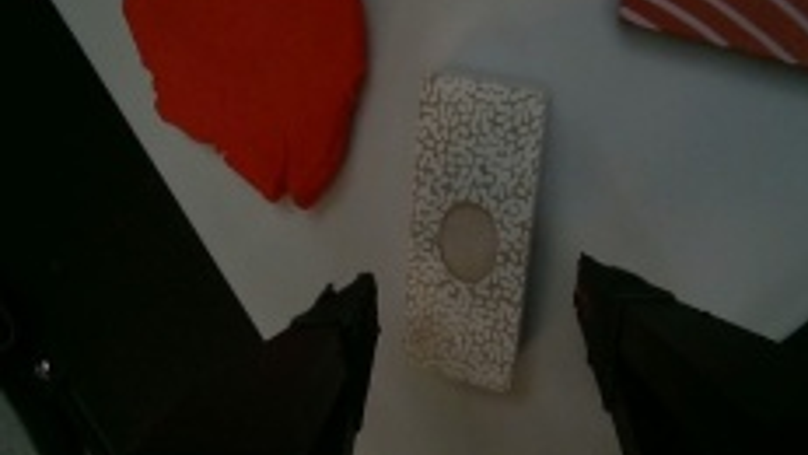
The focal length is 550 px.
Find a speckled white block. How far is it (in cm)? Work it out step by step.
Position in the image: (473, 218)
Opposite edges: (413, 227), (528, 237)
Span in the image = √((528 - 413)² + (237 - 227)²) = 115 px
Physical span ≈ 3.6 cm
Distance from the camera = focal length · physical span / span in the image = 550 · 3.6 / 115 = 17.2 cm
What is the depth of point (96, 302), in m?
0.24
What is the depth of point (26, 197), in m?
0.24
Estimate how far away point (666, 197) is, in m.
0.17
